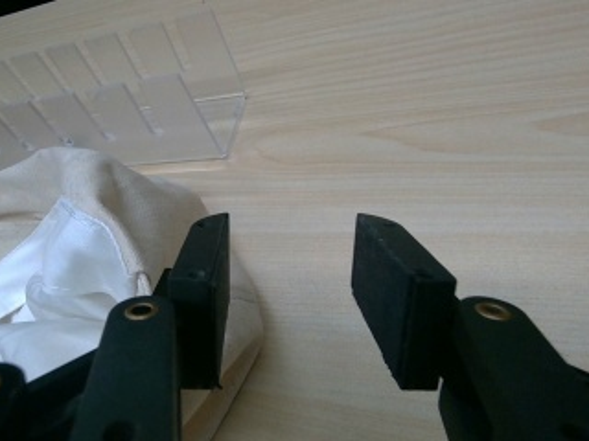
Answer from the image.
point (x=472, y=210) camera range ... 19.6 cm
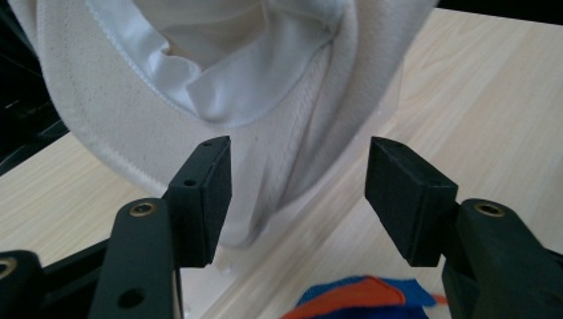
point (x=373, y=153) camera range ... 10.9 cm
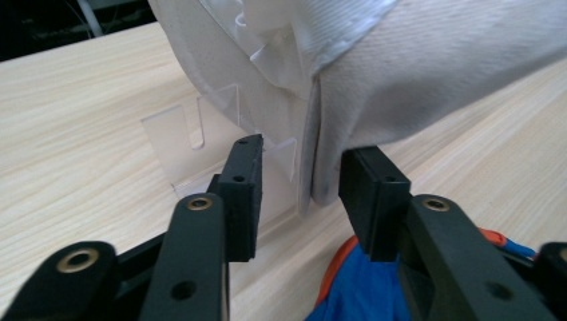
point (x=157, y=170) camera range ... 22.9 cm
